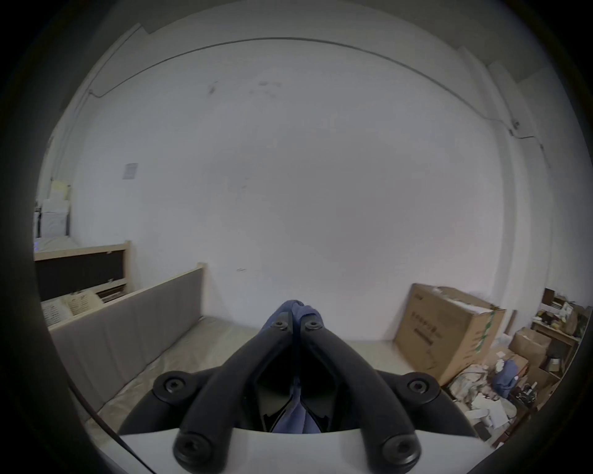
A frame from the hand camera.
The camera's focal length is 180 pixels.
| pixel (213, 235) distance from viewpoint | 43.6 in |
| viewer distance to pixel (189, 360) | 24.3 in |
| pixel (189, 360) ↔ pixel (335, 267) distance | 39.6 in |
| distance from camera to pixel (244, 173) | 42.9 in |
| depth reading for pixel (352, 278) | 43.2 in |
